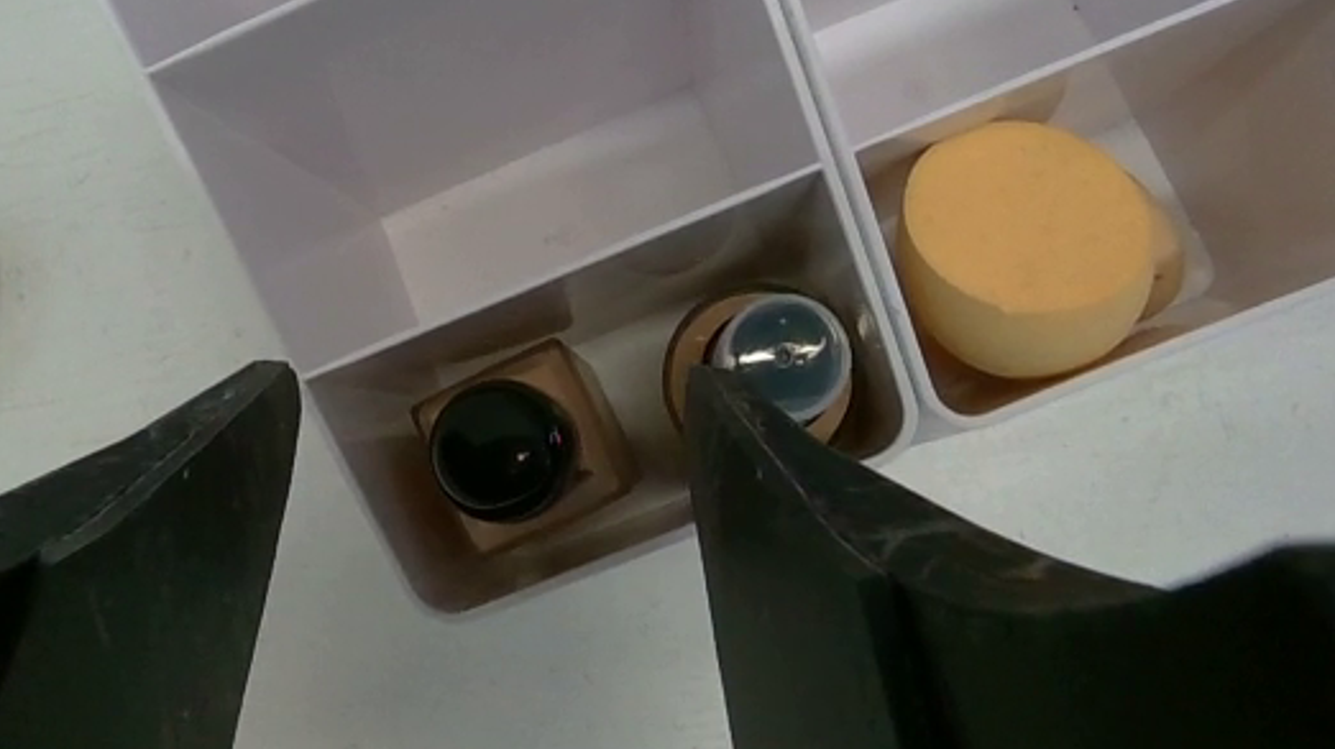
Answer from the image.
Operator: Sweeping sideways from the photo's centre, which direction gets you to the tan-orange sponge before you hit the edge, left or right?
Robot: right
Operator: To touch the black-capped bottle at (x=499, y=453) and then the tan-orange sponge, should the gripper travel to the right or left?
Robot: right
